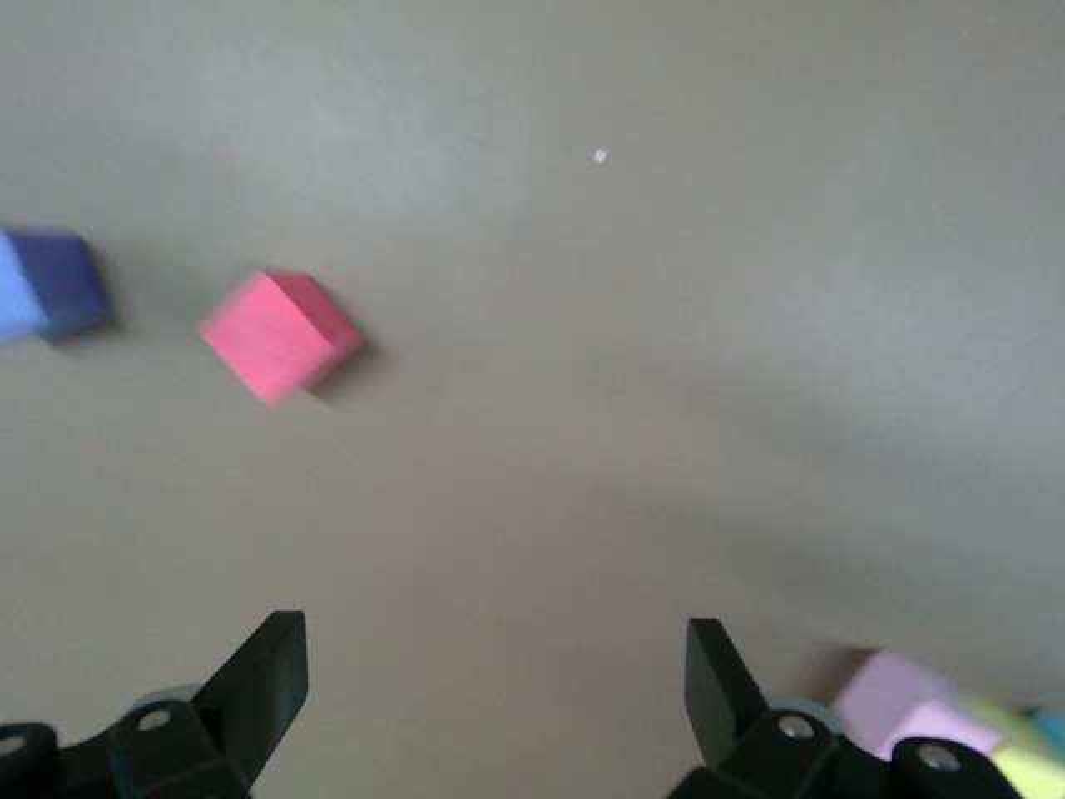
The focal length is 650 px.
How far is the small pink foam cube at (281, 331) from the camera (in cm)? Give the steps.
Actual span ~ 7.9 cm
Endpoints: (236, 372), (325, 292)
Apparent span = sqrt((325 - 236)**2 + (372 - 292)**2) = 120 px
Distance = focal length * actual span / apparent span = 650 * 7.9 / 120 = 42.8 cm
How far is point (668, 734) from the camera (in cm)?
51.4
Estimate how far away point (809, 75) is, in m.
0.406
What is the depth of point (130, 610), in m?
0.512
